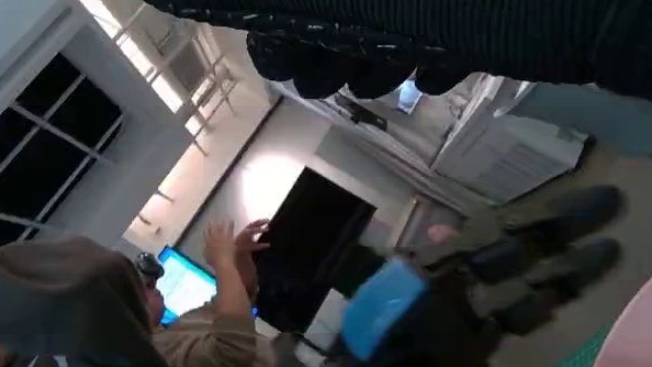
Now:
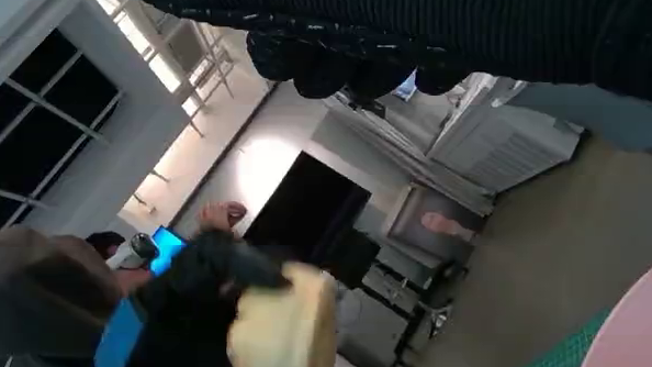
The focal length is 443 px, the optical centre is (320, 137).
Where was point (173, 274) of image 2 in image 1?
moved
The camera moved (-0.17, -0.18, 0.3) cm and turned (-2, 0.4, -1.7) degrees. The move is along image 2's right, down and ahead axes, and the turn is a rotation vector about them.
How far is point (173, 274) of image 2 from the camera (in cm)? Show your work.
Match in image 1: it moved, so can't triangulate
Depth ≈ 19.8 cm
